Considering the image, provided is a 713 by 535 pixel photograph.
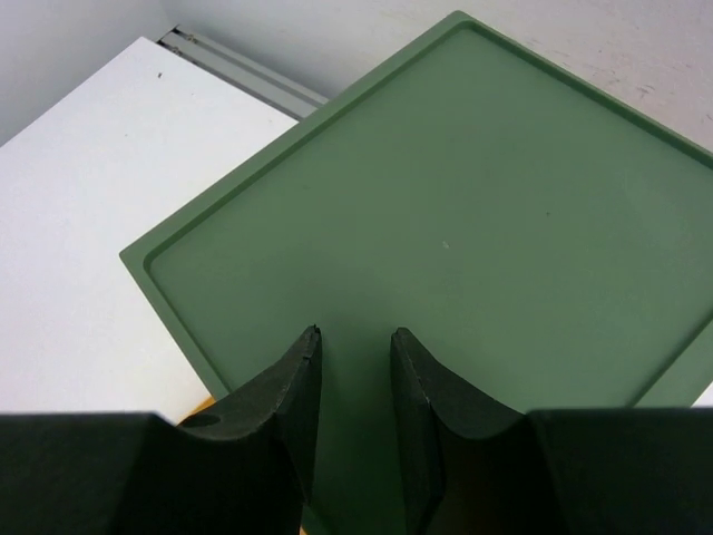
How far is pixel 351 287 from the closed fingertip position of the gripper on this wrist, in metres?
0.023

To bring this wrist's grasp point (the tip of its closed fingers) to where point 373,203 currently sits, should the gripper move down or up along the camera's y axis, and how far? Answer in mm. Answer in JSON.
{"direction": "up", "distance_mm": 50}

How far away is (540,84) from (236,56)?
50.3 cm

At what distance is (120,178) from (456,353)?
0.482 meters

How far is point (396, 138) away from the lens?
19.0 cm

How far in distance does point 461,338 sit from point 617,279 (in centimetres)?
6.2

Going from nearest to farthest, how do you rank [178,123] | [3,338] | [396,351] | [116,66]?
[396,351] < [3,338] < [178,123] < [116,66]

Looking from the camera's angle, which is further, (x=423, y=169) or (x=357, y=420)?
(x=423, y=169)

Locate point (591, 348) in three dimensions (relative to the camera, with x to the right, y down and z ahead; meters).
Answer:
(0.078, 0.026, 0.150)

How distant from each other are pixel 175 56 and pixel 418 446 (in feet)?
2.134

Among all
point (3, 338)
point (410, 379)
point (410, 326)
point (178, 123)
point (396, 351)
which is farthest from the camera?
point (178, 123)

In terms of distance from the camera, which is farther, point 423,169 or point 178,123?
point 178,123

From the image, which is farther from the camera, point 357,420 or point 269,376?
point 357,420

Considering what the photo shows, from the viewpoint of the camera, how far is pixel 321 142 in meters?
0.193

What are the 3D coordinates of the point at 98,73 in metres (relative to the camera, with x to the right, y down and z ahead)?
(-0.360, -0.270, 0.586)

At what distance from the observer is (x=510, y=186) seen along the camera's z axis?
6.92 inches

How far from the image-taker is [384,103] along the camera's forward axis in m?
0.198

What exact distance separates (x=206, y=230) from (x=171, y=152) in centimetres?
38.1

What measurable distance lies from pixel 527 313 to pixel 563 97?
0.336 feet

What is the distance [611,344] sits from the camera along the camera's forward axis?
0.490 ft

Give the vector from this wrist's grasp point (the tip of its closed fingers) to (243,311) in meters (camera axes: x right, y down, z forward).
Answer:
(-0.043, -0.007, 0.016)

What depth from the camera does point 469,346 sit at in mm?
154

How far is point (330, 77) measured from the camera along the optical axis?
1.691 feet

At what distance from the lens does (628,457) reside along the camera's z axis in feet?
0.105

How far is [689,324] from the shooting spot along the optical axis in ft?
0.491

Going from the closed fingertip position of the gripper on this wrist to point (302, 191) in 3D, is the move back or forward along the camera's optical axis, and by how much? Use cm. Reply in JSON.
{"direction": "forward", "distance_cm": 3.5}

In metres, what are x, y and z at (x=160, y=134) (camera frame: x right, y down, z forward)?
(-0.243, -0.165, 0.520)
